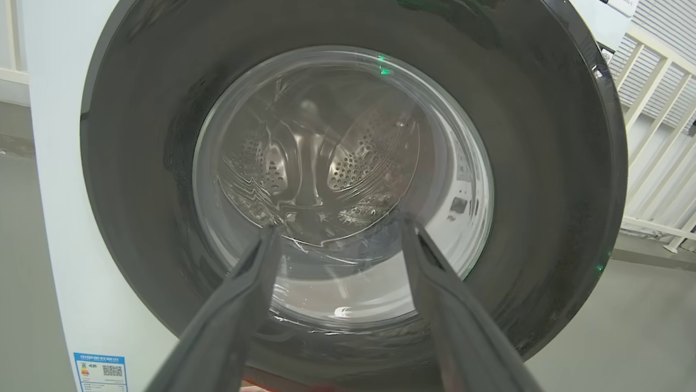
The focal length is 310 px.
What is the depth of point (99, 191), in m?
0.268
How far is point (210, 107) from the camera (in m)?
0.285
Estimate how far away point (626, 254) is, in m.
1.364
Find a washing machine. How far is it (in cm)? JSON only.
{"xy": [306, 92], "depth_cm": 31.4}
